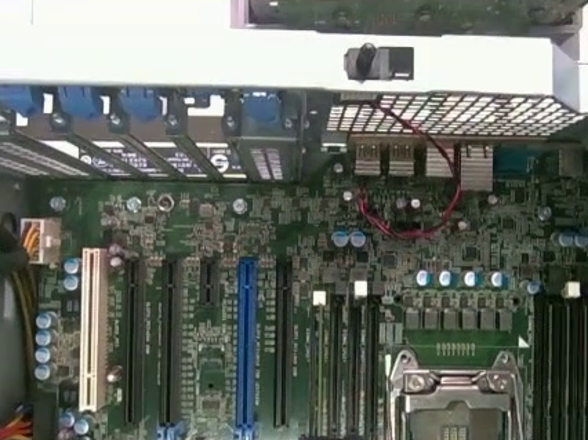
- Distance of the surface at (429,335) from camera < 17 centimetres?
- no
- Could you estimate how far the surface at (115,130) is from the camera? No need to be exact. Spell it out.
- twenty centimetres
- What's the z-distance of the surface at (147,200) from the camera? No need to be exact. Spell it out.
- thirty-one centimetres
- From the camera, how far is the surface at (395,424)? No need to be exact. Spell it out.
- twenty-nine centimetres
